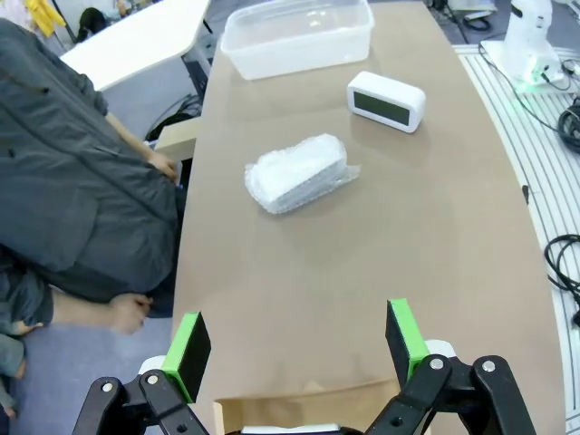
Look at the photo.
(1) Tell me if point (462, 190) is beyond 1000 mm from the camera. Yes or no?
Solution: no
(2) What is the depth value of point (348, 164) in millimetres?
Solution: 554 mm
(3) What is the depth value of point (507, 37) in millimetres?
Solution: 658 mm
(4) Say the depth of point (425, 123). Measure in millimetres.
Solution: 556 mm
